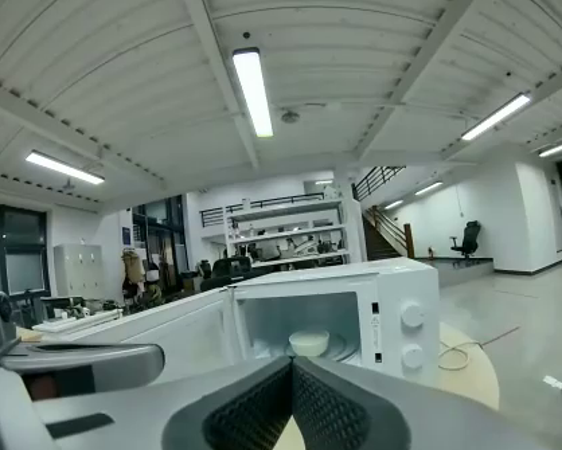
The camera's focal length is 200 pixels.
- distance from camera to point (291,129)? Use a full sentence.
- The distance between the lens and point (291,129) is 2.994 metres.
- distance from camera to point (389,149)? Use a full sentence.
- The distance between the lens and point (389,149) is 3.749 metres.
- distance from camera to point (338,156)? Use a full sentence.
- The distance between the lens and point (338,156) is 3.821 metres.
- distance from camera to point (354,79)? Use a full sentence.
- The distance between the lens and point (354,79) is 2.076 metres.
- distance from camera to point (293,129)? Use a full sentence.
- The distance between the lens and point (293,129) is 3.003 metres.
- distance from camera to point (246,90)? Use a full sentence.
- The distance between the lens and point (246,90) is 1.709 metres.
